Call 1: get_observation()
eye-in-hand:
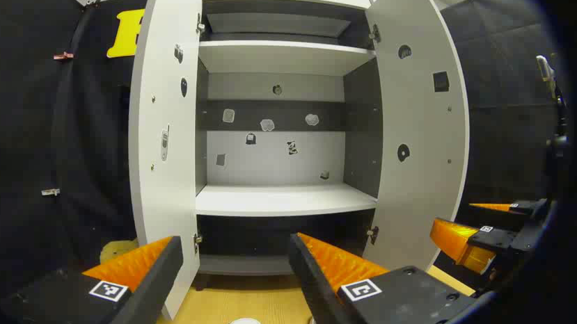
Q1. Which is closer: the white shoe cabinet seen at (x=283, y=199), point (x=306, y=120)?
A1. white shoe cabinet seen at (x=283, y=199)

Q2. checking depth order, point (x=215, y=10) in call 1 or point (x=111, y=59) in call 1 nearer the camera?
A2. point (x=215, y=10) in call 1

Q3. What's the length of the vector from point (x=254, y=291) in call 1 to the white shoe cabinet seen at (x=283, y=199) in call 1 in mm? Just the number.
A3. 332

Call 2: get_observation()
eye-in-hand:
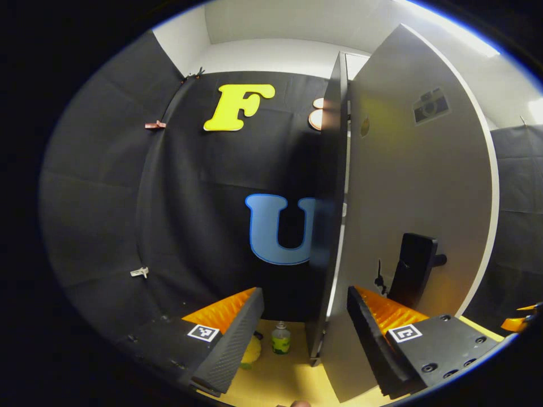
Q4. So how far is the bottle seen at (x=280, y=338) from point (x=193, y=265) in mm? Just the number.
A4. 470

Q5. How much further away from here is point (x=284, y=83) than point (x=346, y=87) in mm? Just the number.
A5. 391

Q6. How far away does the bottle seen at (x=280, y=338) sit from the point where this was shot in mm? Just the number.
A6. 419

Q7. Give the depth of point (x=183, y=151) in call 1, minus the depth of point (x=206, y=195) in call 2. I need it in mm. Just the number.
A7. -305

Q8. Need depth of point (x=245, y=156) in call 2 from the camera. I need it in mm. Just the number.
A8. 690

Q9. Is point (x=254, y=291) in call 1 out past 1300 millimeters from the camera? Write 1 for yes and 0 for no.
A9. 0

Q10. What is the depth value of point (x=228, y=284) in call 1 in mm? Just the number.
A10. 570

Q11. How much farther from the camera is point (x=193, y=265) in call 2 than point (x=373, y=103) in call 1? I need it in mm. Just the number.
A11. 89

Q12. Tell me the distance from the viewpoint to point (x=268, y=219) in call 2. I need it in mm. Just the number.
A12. 677

